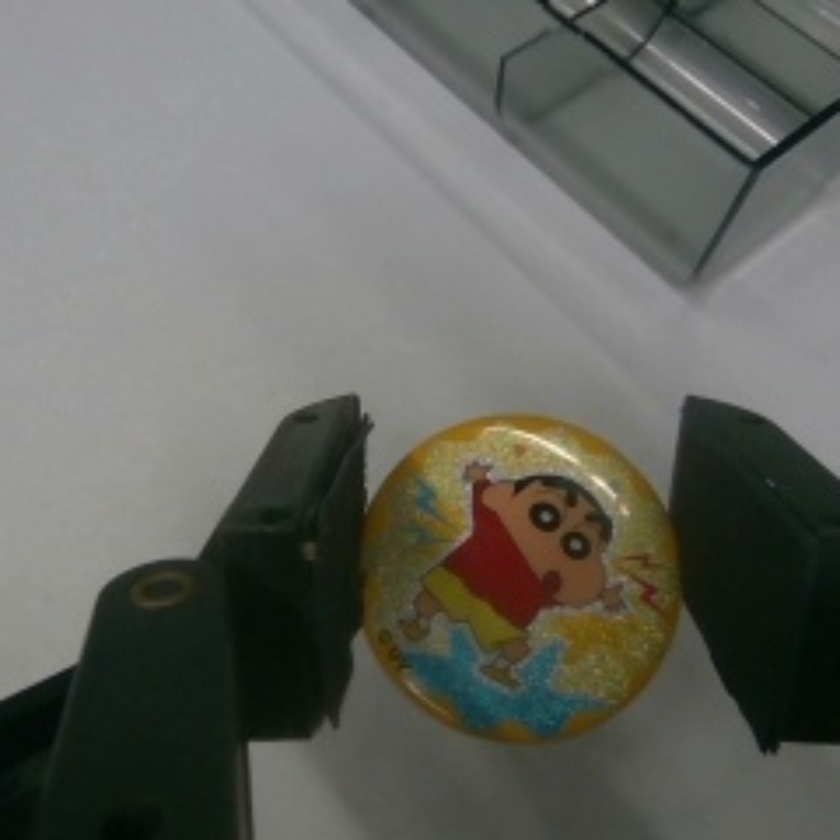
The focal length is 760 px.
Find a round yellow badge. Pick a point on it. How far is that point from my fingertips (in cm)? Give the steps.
Where the fingertips would meet: at (503, 463), depth: about 11.2 cm
Round yellow badge: at (519, 540), depth: about 8.6 cm
Forward = object depth - fingertip depth = 8.6 - 11.2 = -2.6 cm
Right of the fingertips: about 0.0 cm
Down from the fingertips: about 0.7 cm
Straight-line distance = sqrt(forward^2 + right^2 + down^2) = sqrt((-2.6)^2 + 0.0^2 + 0.7^2) = 2.7 cm
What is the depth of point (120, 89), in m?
0.191
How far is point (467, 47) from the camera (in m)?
0.179
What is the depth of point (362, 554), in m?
0.089
